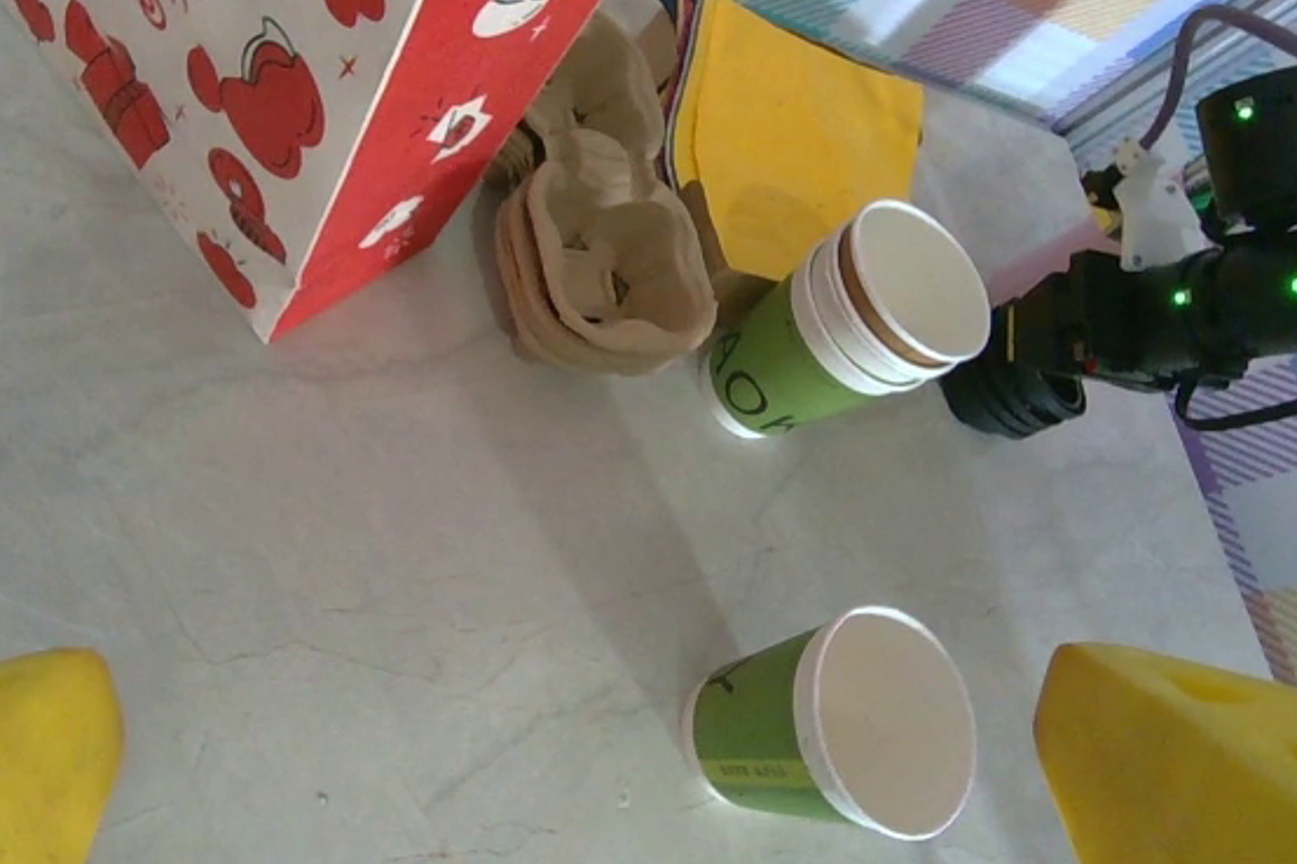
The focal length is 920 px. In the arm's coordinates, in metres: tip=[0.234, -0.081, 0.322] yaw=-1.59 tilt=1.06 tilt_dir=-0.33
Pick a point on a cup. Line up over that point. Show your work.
Cup: pixel (843, 722)
Where the gripper would land: (155, 829)
Gap right in the image ≈ 0.271 m
Gap up in the image ≈ 0.046 m
Image right, in the arm's axes = (cos(yaw), sin(yaw)) = (cos(-1.59), sin(-1.59)) = (-0.019, -1.000)
Image up, in the arm's axes = (-sin(yaw), cos(yaw)) = (1.000, -0.019)
Move = gap right × image right + gap up × image up = 0.271 × (-0.019, -1.000) + 0.046 × (1.000, -0.019) = (0.041, -0.272) m
Goal = tip + move = (0.234, -0.081) + (0.041, -0.272) = (0.275, -0.353) m
Length of the move = √(0.041² + (-0.272)²) = 0.275 m
Lined up to begin with (within 0.02 m)? 0.275 ≥ 0.02, so no
